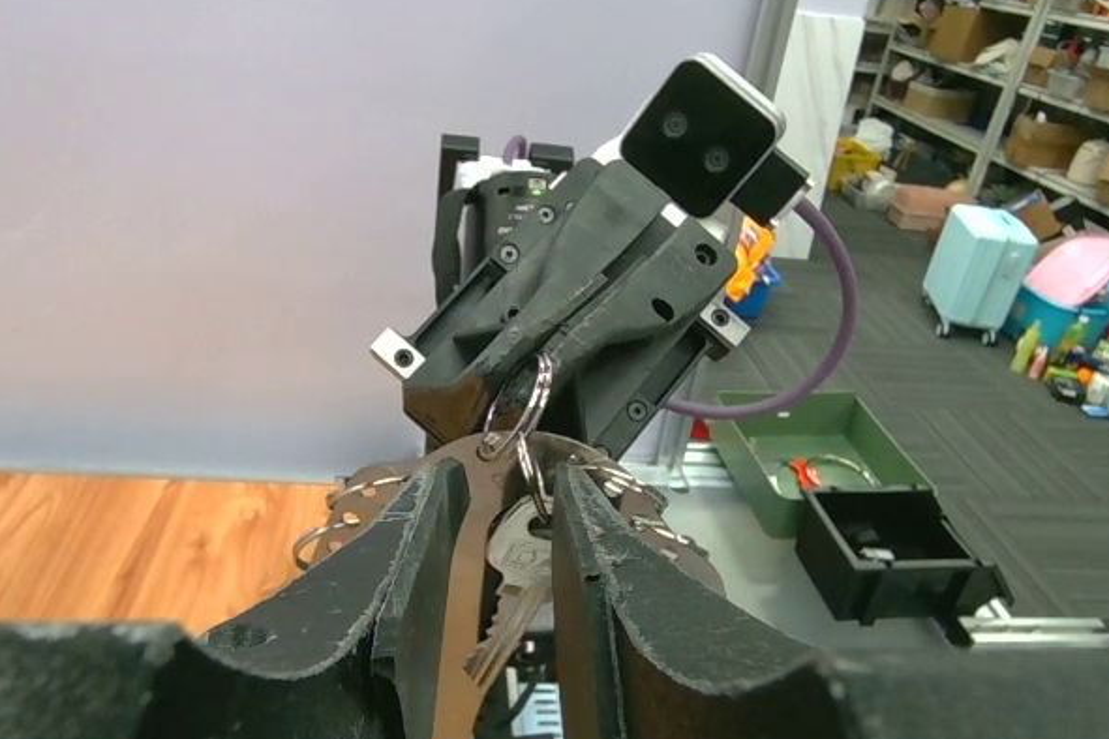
Operator: Length of the straight line joining the black box at (892, 565) and the small key at (516, 550)?
a: 277 millimeters
b: 672 millimeters
c: 431 millimeters
d: 1048 millimeters
Robot: b
Operator: Does the width of the black box exceed 300 millimeters?
a: Yes
b: No
Robot: b
